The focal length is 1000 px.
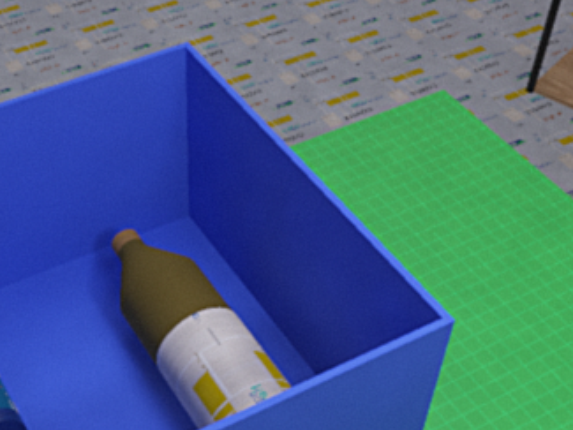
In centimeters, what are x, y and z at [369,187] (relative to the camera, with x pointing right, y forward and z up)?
(9.3, 116.0, 3.0)

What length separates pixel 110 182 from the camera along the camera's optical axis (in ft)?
3.311

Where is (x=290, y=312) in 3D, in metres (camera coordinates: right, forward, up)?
(0.003, 0.957, -0.094)

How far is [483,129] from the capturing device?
1.247 meters

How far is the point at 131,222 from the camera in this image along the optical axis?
1.062 m

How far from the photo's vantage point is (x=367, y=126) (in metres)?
1.242

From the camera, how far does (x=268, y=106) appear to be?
7.566 ft

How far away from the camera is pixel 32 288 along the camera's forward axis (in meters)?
1.014

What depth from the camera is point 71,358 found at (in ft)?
3.117

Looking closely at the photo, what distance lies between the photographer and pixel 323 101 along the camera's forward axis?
2.329 m

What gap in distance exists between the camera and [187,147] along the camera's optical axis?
1.040 meters

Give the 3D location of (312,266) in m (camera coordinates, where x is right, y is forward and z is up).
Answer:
(0.023, 0.881, -0.046)
